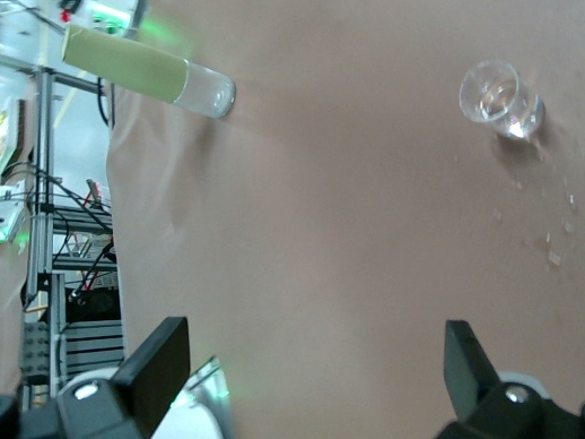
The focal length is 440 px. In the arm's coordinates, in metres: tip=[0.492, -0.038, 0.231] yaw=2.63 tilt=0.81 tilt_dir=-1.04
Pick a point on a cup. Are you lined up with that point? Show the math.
Cup: pixel (496, 100)
Going straight down, the gripper lands at: (538, 302)
Error right in the picture ≈ -0.017 m
Error up in the picture ≈ 0.173 m
Picture right, in the arm's axes = (cos(yaw), sin(yaw)) = (cos(2.63), sin(2.63)) = (-0.872, 0.490)
Picture up, in the arm's axes = (-sin(yaw), cos(yaw)) = (-0.490, -0.872)
Move = error right × picture right + error up × picture up = -0.017 × (-0.872, 0.490) + 0.173 × (-0.490, -0.872) = (-0.070, -0.159) m
Goal = tip + move = (0.492, -0.038) + (-0.070, -0.159) = (0.422, -0.197) m
Distance to move = √((-0.070)² + (-0.159)²) = 0.174 m
Lined up (within 0.02 m)? 0.174 ≥ 0.02, so no
